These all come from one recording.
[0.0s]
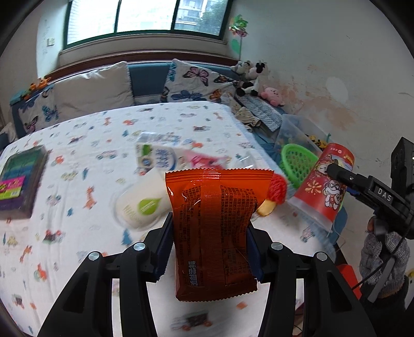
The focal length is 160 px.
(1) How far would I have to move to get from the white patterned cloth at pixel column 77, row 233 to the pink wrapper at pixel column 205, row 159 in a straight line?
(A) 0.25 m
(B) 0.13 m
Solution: A
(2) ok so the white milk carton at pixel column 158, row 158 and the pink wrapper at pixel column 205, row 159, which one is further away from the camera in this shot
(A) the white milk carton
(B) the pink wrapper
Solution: A
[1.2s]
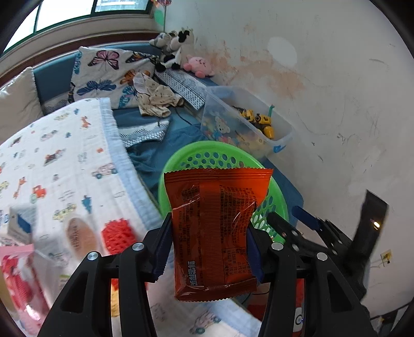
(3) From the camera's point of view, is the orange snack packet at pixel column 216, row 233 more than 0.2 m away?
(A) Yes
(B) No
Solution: B
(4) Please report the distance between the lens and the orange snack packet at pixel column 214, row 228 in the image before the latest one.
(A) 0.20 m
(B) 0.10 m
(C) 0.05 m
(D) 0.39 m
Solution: B
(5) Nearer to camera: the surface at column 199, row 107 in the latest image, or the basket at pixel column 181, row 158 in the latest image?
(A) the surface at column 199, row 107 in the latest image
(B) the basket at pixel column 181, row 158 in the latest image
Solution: B
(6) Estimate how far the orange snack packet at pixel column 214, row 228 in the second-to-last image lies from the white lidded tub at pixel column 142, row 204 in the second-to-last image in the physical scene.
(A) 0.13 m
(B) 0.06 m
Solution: A
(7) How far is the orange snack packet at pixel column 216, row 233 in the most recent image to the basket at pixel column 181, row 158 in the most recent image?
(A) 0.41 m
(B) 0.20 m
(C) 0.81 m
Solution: B
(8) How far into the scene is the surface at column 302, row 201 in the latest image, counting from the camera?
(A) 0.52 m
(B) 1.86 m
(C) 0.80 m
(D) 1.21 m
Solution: C
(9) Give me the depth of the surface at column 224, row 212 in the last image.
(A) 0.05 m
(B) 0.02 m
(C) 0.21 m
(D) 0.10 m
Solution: D
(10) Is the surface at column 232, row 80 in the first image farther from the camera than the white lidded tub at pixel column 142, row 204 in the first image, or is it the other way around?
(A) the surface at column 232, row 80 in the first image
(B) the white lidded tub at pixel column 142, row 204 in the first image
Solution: A
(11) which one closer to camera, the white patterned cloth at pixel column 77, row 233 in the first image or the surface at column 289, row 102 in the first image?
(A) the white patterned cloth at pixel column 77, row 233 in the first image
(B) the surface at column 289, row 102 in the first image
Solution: A
